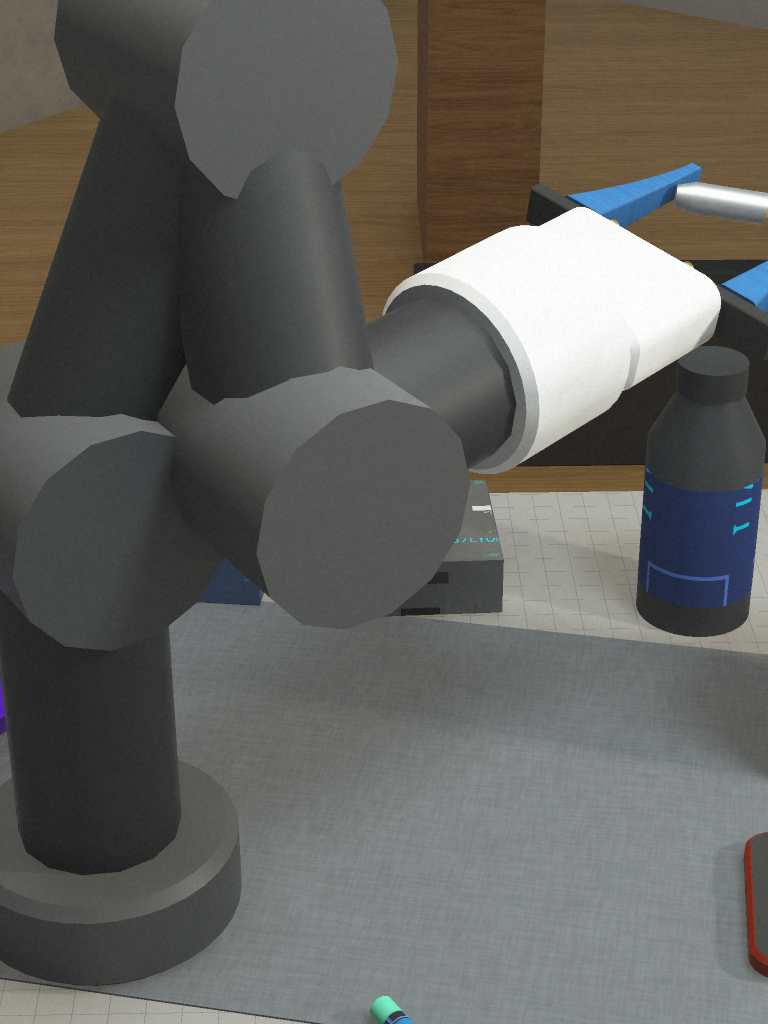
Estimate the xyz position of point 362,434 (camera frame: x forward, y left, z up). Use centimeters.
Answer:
(56.9, 0.6, 2.2)

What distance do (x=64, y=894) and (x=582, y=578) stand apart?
13.06 inches

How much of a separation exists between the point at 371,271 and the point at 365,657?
7.311 ft

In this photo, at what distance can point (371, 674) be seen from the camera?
2.769 ft

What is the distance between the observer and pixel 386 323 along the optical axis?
0.63 m

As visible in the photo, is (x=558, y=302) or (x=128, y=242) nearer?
(x=128, y=242)

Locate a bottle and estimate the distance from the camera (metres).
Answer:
(701,499), 0.837 metres

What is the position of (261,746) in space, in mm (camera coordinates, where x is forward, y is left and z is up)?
(799, 49, -94)

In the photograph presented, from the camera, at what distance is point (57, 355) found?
600mm

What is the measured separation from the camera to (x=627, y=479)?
2.45 m

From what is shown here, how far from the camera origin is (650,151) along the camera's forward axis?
3.52m

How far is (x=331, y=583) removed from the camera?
58.6 centimetres

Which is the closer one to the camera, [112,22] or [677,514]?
[112,22]

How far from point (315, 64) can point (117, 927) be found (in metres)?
0.29

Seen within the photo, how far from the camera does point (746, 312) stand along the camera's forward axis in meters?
0.69

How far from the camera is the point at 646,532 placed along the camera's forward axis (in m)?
0.86

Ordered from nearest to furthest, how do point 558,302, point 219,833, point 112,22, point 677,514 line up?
1. point 112,22
2. point 558,302
3. point 219,833
4. point 677,514

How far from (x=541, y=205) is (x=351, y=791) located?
0.24m
